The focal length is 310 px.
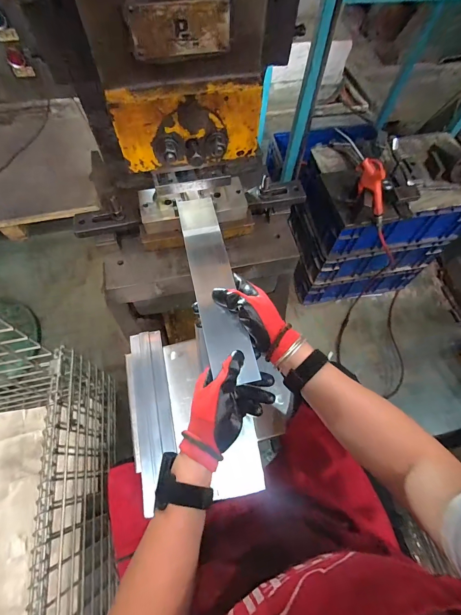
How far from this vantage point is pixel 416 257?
1.13 m

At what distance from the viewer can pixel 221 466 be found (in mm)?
546

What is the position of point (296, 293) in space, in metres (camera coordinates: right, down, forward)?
(0.275, -0.059, 1.303)

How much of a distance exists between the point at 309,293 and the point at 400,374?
0.45 m

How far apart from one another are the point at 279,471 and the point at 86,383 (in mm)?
542

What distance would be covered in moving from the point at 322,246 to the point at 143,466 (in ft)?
2.67

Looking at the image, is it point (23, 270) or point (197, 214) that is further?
point (23, 270)

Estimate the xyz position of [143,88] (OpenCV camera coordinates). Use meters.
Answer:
(-0.091, -0.229, 0.326)

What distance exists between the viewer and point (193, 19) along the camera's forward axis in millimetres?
281

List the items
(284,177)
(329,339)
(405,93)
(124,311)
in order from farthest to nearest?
(405,93)
(329,339)
(284,177)
(124,311)

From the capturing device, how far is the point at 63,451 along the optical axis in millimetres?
666

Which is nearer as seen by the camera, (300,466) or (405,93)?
(300,466)

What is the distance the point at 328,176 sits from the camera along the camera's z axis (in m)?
0.90

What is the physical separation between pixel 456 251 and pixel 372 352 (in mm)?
587

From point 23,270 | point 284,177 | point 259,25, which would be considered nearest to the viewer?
point 259,25

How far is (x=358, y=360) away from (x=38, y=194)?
4.843 feet

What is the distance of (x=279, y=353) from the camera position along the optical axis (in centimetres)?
40.9

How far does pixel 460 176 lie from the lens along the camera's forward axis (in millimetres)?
863

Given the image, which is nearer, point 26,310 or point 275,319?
point 275,319

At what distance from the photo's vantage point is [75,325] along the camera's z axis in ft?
4.22

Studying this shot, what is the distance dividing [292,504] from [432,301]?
1.21m

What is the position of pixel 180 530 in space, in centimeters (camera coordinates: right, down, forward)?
(-5.3, 23.5, 32.9)

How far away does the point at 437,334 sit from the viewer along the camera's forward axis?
1.24 meters
